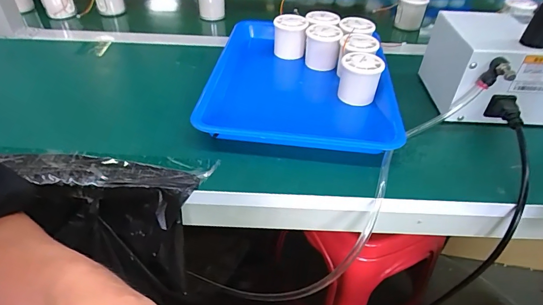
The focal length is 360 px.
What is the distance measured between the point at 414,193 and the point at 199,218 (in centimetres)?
23.9

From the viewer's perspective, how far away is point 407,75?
61.0 cm

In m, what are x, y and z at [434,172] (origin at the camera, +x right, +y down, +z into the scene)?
(0.192, 0.023, 0.422)

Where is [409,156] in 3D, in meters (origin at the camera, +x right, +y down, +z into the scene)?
(0.167, 0.005, 0.435)

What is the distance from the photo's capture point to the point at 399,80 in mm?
614

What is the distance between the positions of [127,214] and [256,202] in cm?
13.9

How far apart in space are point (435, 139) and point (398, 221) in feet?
0.440

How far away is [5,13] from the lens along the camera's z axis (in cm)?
61.0

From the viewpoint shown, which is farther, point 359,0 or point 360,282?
point 359,0

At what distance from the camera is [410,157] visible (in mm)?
435

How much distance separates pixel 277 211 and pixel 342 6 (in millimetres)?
942

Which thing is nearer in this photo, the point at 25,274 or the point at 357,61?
the point at 25,274

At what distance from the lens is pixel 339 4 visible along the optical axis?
112.5 cm

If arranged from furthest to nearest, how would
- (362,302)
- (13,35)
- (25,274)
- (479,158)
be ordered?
1. (362,302)
2. (13,35)
3. (479,158)
4. (25,274)

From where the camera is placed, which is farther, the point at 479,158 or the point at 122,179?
the point at 479,158

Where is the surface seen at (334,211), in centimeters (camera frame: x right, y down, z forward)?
(6.9, 6.5, 39.2)

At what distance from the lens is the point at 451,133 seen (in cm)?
47.4

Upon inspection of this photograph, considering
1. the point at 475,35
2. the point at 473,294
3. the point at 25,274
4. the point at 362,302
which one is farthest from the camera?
the point at 473,294

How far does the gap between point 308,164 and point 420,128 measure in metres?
0.162

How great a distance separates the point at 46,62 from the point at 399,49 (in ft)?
2.142

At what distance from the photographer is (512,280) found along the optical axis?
1.145m

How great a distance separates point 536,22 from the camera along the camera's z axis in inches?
16.65

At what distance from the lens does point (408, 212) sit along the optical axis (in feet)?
1.286
